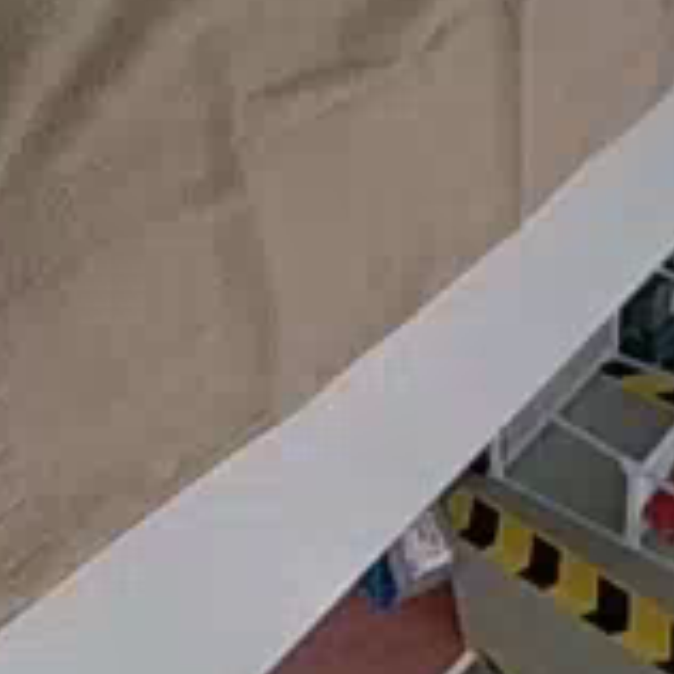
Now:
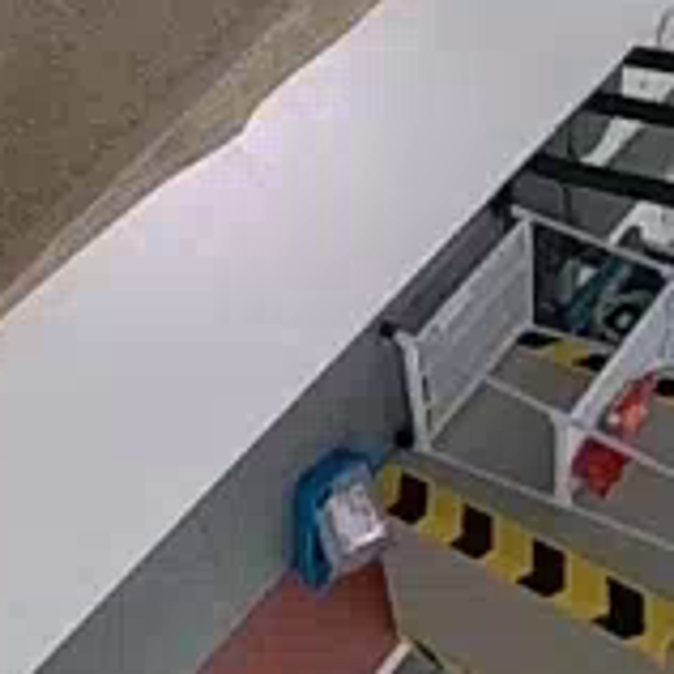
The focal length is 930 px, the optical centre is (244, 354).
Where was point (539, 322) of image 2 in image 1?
[625, 351]
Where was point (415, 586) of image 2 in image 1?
[483, 606]
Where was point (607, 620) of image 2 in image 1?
[670, 664]
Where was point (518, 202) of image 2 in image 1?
hidden
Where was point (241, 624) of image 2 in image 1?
[308, 637]
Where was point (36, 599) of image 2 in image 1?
out of view
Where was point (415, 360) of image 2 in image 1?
hidden
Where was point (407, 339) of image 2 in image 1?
hidden
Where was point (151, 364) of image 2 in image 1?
[200, 615]
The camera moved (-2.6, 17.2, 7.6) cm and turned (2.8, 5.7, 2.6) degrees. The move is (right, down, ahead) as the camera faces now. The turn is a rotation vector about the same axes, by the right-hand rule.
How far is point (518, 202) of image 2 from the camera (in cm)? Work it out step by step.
Same point in image 1: hidden, so can't triangulate
Depth: about 245.2 cm
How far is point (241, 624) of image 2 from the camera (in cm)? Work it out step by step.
Same point in image 1: (308, 637)
Lens distortion: small
With the camera's turn undone = (308, 637) rotated by (-2.8, -5.7, -2.6) degrees = (230, 686)
Shift in y = 686 - 624 = 62 px
Pixels from centre = 686 - 354 = 332 px
Depth = (focal length * move down - pixels from centre * move ahead) / shift = (930 * 17.2 - 332 * 7.6) / 62 = (15996 - 2523.2) / 62 = 13472.8 / 62 = 217.3 cm
